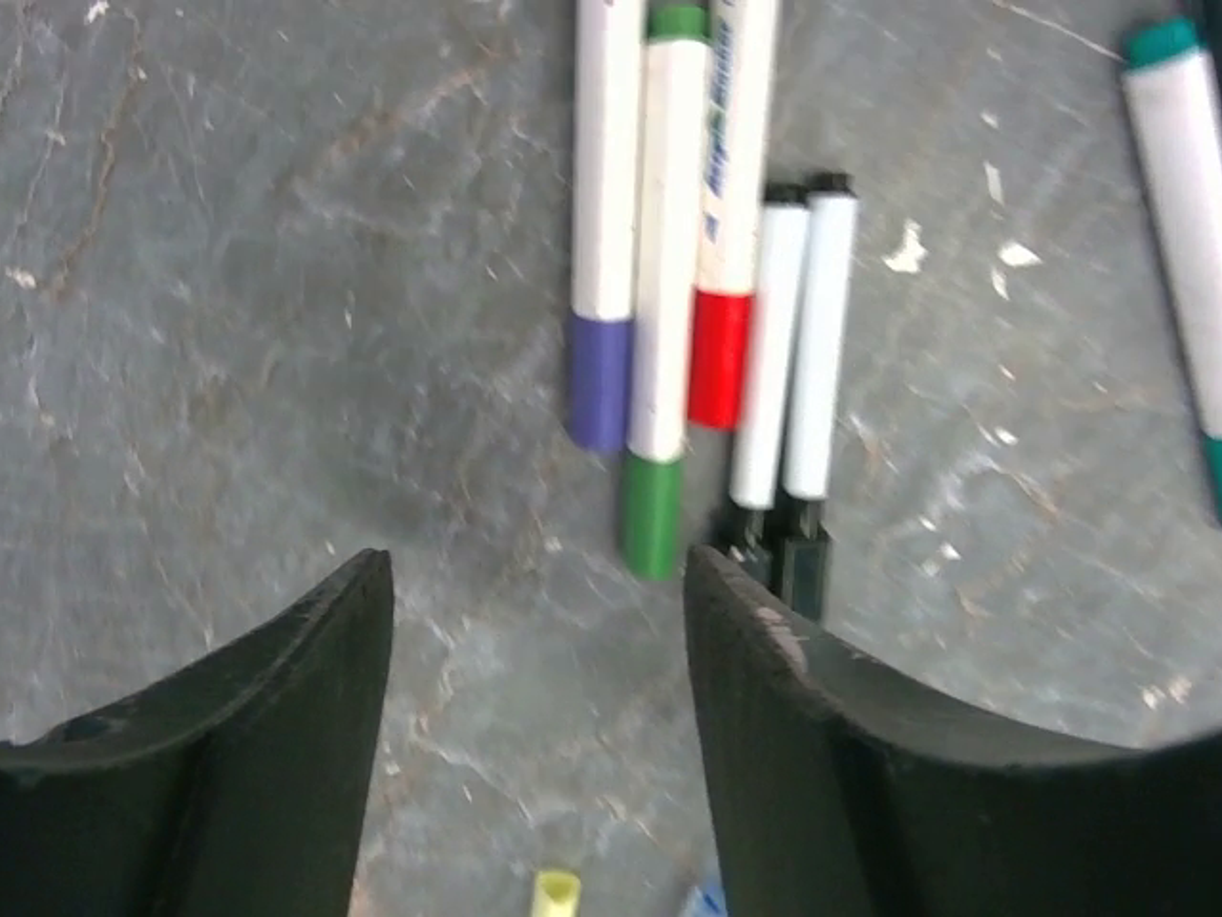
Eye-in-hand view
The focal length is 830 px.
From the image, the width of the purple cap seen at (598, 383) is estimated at 1.4 cm.
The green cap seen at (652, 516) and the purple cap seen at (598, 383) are 3.4 cm apart.
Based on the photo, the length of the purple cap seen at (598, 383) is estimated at 2.9 cm.
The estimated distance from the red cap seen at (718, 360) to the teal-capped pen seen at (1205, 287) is 10.7 cm.
